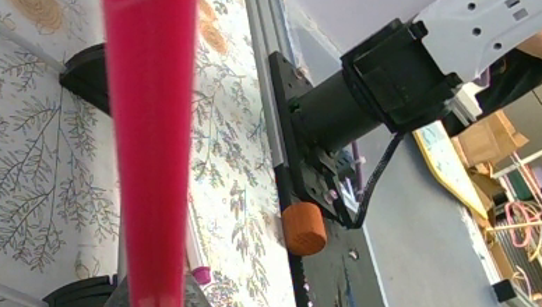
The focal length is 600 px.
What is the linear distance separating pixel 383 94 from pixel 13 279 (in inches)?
14.56

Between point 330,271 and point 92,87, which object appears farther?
point 330,271

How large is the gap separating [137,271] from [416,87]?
1.553 ft

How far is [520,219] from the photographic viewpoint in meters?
4.120

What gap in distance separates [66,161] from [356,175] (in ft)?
1.336

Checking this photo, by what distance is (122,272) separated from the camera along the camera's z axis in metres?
0.278

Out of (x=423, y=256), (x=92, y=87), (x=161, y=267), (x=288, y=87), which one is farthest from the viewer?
(x=423, y=256)

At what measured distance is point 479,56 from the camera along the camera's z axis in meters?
0.484

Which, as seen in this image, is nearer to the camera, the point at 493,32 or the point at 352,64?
the point at 493,32

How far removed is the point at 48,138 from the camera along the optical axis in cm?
29.4

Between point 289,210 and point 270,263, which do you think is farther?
point 289,210

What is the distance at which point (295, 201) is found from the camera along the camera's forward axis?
49.4 centimetres

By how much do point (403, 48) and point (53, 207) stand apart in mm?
329

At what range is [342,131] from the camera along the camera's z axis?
0.560m

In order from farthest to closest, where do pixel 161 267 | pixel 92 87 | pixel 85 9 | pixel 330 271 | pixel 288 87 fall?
pixel 288 87 > pixel 330 271 > pixel 85 9 > pixel 92 87 > pixel 161 267

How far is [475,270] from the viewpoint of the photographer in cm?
87.7

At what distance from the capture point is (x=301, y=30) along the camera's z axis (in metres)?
0.798

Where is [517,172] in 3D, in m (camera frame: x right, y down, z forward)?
(1.605, 0.141, 4.304)

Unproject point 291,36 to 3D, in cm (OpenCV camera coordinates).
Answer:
(2.0, -13.6, 73.7)

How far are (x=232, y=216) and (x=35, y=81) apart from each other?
0.528ft

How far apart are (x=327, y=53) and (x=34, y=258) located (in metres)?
0.642

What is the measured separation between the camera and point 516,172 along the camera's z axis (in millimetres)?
4309

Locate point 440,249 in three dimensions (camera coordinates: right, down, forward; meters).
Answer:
(0.207, 0.121, 0.783)
